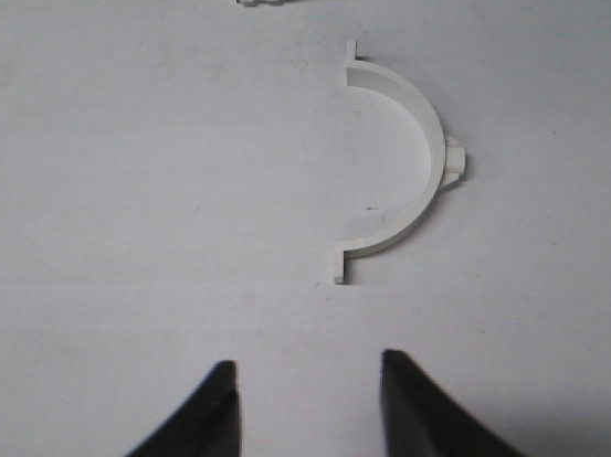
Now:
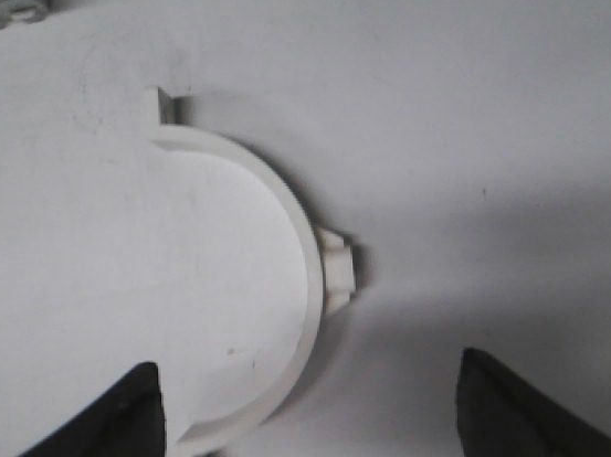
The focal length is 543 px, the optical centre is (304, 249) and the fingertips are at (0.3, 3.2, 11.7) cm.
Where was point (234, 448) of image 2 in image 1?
[363, 268]
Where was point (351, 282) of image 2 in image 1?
[462, 166]
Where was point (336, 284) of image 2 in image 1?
[452, 165]
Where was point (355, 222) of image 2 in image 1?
[465, 140]
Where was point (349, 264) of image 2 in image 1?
[463, 155]
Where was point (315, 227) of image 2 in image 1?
[442, 133]
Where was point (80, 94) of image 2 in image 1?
[297, 48]
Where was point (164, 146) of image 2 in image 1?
[348, 80]
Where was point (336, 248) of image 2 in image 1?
[455, 145]
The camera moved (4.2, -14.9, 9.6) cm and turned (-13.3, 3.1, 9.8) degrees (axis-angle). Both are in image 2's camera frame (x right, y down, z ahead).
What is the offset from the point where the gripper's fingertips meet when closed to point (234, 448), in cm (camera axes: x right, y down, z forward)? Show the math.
Same point in image 1: (363, 268)
Lens distortion: small
Without the rotation = (363, 268) rotated by (13.3, -3.1, -9.8) degrees = (326, 133)
Parallax in y = 133 - 448 = -315 px
Pixels from centre = 133 - 249 = -116 px
Depth = (focal length × move down - pixels from centre × move ahead) / parallax = (543 × (-14.9) - (-116) × 9.6) / (-315) = (-8090.7 - (-1113.6)) / (-315) = -6977.1 / (-315) = 22.1 cm
Right of the camera = (x - centre x) × depth / focal length = (234 - 304) × 22.1 / 543 = -2.8 cm
Down from the camera = (y - centre y) × depth / focal length = (448 - 249) × 22.1 / 543 = 8.1 cm
Offset = (right, down, depth) - fingertips = (-2.8, 8.1, 22.1) - (0.3, 3.2, 11.7) = (-3.1, 4.9, 10.4) cm
Between the fingers? no
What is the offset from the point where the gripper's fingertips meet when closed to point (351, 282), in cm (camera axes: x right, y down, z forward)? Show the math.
Same point in image 1: (462, 166)
Lens distortion: small
Without the rotation = (462, 166) rotated by (13.3, -3.1, -9.8) degrees = (412, 7)
Parallax in y = 7 - 282 = -275 px
Pixels from centre = 7 - 249 = -242 px
Depth = (focal length × move down - pixels from centre × move ahead) / parallax = (543 × (-14.9) - (-242) × 9.6) / (-275) = (-8090.7 - (-2323.2)) / (-275) = -5767.5 / (-275) = 21.0 cm
Right of the camera = (x - centre x) × depth / focal length = (351 - 304) × 21.0 / 543 = 1.8 cm
Down from the camera = (y - centre y) × depth / focal length = (282 - 249) × 21.0 / 543 = 1.3 cm
Offset = (right, down, depth) - fingertips = (1.8, 1.3, 21.0) - (0.3, 3.2, 11.7) = (1.5, -1.9, 9.3) cm
Between the fingers? no
